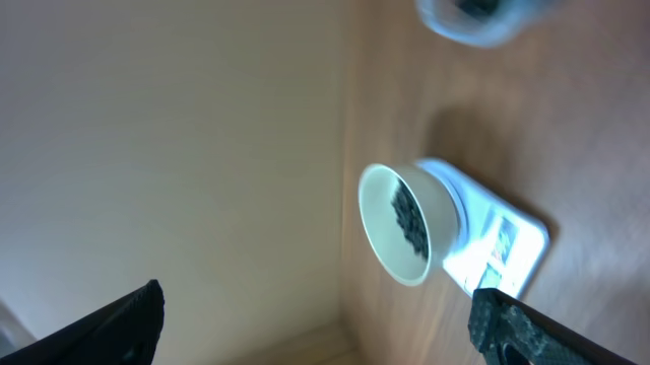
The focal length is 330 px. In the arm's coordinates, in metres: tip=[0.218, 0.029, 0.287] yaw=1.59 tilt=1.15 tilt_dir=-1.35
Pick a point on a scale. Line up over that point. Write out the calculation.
Scale: pixel (498, 251)
Where the gripper would land: right of the image
Error right in the image ~ -0.111 m
Error up in the image ~ -0.213 m
Image right, in the arm's axes = (cos(yaw), sin(yaw)) = (cos(1.59), sin(1.59)) = (-0.019, 1.000)
Image up, in the arm's axes = (-sin(yaw), cos(yaw)) = (-1.000, -0.019)
Move = error right * image right + error up * image up = -0.111 * (-0.019, 1.000) + (-0.213) * (-1.000, -0.019) = (0.215, -0.107) m
Goal = tip + move = (0.218, 0.029) + (0.215, -0.107) = (0.433, -0.078) m
Length of the move = sqrt(0.215**2 + (-0.107)**2) = 0.240 m
Lined up before moving (within 0.02 m)? 0.240 >= 0.02, so no
